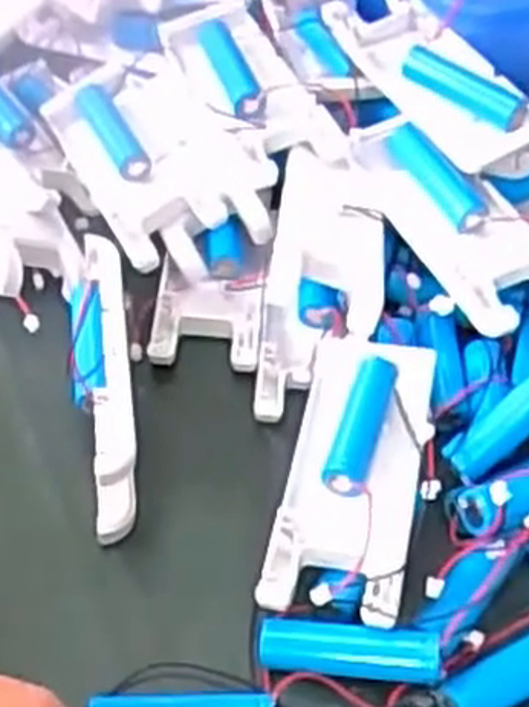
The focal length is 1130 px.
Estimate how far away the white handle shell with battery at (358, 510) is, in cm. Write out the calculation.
Edges: (418, 347), (365, 624)
Actual size ≈ 8.8 cm
Size in the image = sqrt((418 - 365)^2 + (624 - 347)^2) = 282 px
Distance = focal length * actual size / size in the image = 1130 * 8.8 / 282 = 35.3 cm
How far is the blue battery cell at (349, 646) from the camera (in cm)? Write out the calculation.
Edges: (257, 642), (441, 660)
Actual size ≈ 5.2 cm
Size in the image = sqrt((441 - 257)^2 + (660 - 642)^2) = 185 px
Distance = focal length * actual size / size in the image = 1130 * 5.2 / 185 = 31.8 cm
